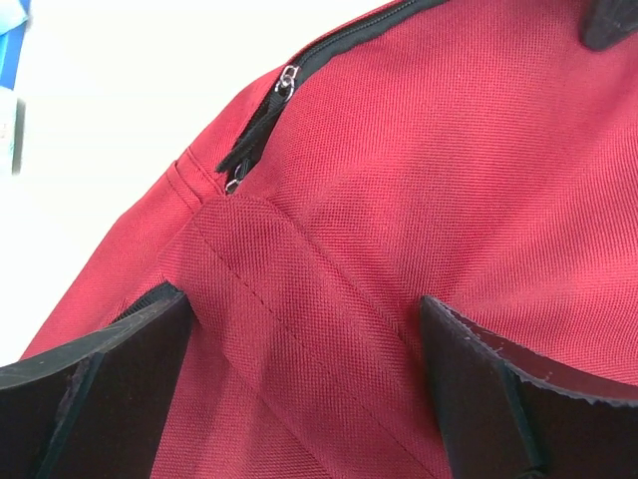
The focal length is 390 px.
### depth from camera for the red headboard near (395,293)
I can't spot any red headboard.

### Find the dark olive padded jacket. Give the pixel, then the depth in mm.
I don't see a dark olive padded jacket.

